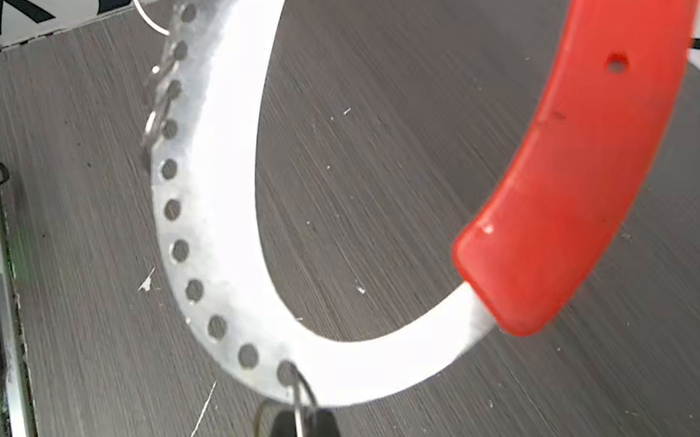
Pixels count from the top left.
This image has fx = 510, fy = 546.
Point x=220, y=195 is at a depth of 103 mm.
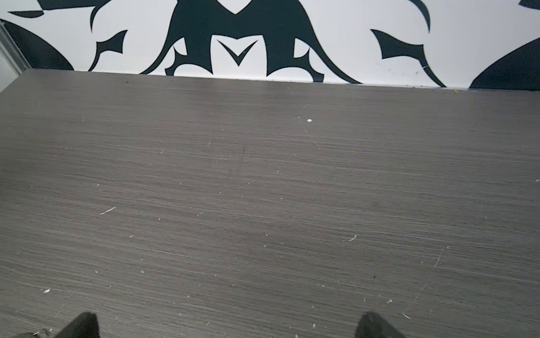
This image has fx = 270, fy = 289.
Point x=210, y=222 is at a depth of 365 mm.
